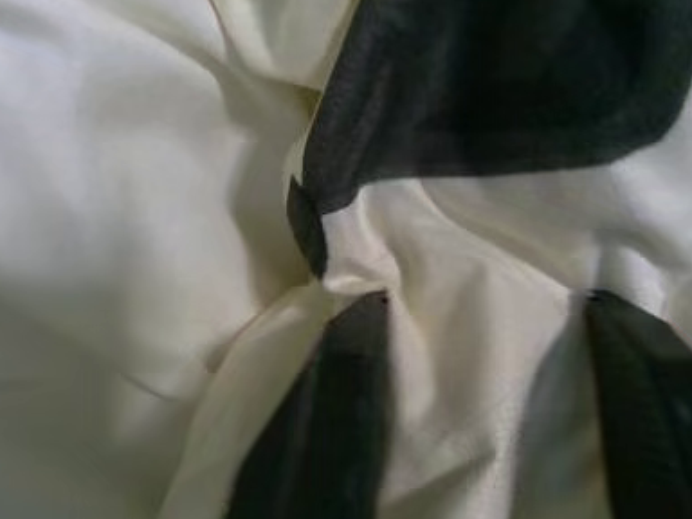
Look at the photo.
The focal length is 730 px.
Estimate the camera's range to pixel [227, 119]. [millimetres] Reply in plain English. 112 mm.
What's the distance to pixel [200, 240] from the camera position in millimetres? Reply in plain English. Roughly 117 mm.
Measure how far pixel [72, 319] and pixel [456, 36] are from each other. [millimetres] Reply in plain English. About 74 mm, straight-line.
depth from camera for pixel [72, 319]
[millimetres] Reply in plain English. I'd estimate 118 mm.
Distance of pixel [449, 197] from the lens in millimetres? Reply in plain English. Its depth is about 105 mm.
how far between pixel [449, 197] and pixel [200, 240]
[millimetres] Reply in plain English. Best guess: 41 mm.
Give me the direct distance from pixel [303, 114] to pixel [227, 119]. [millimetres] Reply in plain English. Just about 12 mm.
